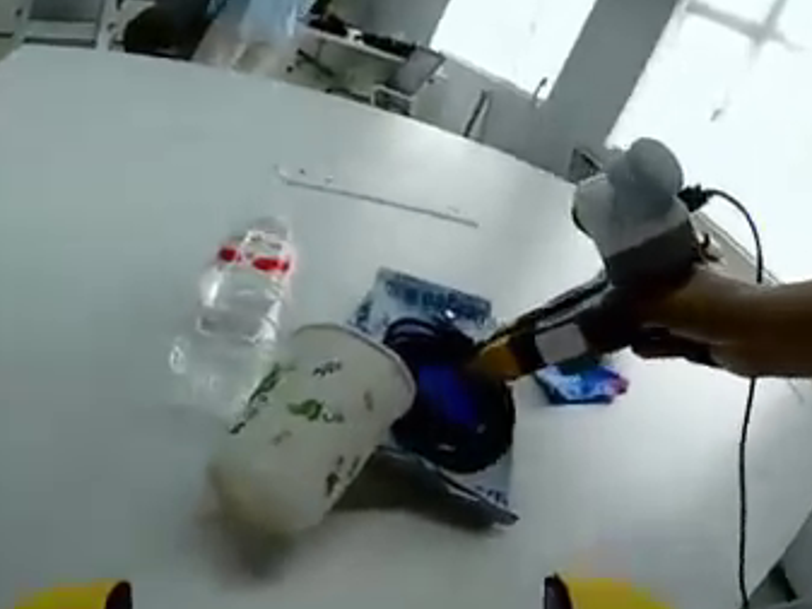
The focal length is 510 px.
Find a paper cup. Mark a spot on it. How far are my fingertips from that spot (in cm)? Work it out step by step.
Where the fingertips would meet: at (329, 556), depth: about 12.4 cm
Paper cup: at (336, 391), depth: about 20.9 cm
Forward = object depth - fingertip depth = 20.9 - 12.4 = 8.5 cm
Right of the fingertips: about 0.1 cm
Down from the fingertips: about -3.8 cm
Distance = sqrt(forward^2 + right^2 + down^2) = sqrt(8.5^2 + 0.1^2 + (-3.8)^2) = 9.3 cm
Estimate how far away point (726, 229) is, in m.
1.993
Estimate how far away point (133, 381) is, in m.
0.262
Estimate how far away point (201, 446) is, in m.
0.247
